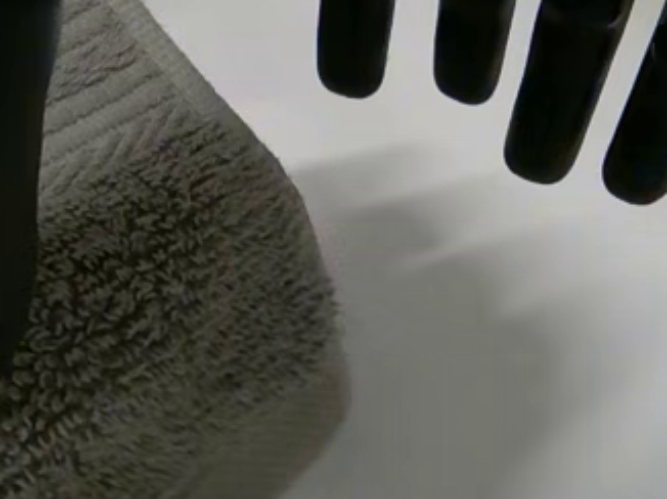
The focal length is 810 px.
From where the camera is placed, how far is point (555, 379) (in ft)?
0.871

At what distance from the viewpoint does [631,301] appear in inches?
11.55

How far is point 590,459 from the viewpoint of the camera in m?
0.248

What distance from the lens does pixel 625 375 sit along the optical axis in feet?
0.893

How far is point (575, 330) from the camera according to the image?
280mm

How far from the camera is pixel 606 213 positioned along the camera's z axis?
0.323m

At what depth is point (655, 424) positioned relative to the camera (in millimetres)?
261

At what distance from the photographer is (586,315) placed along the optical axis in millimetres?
285
